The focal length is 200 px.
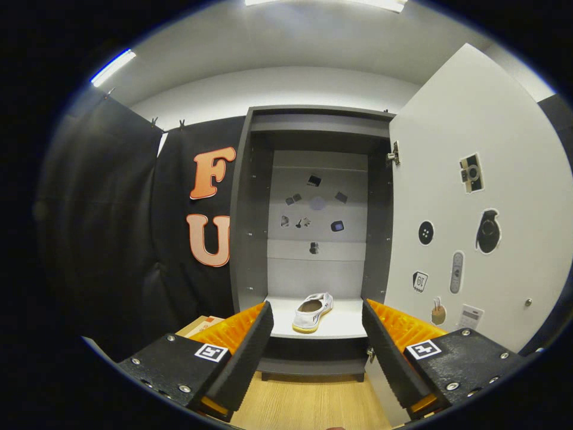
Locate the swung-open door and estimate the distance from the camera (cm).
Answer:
(468, 209), 14.0 cm

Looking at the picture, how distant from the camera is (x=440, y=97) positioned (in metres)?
0.16

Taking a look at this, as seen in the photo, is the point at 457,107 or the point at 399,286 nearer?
the point at 457,107

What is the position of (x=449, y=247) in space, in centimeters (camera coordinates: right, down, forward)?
(19.3, 4.4, 17.1)

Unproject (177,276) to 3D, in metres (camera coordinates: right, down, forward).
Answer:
(-0.629, 0.379, 0.928)

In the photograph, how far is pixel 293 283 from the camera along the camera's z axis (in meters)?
0.64

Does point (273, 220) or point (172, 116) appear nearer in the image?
point (273, 220)

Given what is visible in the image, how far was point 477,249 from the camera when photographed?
0.398 ft

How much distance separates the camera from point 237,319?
0.11 metres

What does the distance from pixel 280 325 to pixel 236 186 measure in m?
0.40

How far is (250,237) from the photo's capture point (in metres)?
0.48

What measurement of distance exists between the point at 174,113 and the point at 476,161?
1.77 m

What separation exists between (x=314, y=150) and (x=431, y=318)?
660 millimetres

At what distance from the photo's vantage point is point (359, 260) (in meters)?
0.62

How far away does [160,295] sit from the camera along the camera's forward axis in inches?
33.62

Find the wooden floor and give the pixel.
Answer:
[307,404]

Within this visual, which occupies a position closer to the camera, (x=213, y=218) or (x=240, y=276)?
(x=240, y=276)

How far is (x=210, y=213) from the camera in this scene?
0.93m

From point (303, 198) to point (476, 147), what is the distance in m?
0.57

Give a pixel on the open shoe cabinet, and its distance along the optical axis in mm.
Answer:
(314, 239), 647 mm
